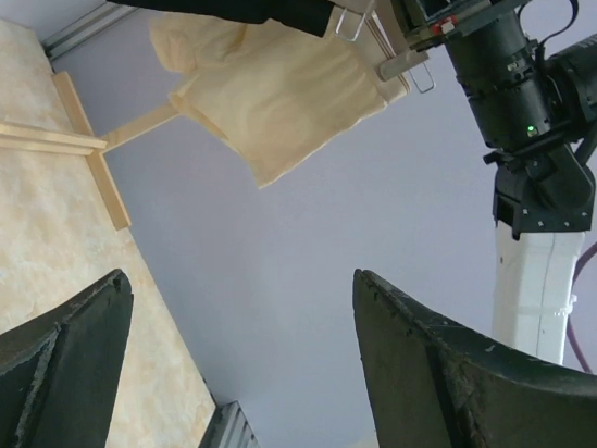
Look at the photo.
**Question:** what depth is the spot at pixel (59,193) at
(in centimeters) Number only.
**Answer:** 61.1

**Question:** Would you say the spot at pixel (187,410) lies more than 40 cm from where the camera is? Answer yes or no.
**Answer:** Yes.

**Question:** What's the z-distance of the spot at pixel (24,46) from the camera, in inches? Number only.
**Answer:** 26.4

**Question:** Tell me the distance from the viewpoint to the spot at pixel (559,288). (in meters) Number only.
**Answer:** 0.453

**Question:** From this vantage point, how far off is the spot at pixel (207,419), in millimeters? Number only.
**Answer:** 762

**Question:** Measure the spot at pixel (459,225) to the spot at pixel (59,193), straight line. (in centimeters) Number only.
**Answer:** 61.8

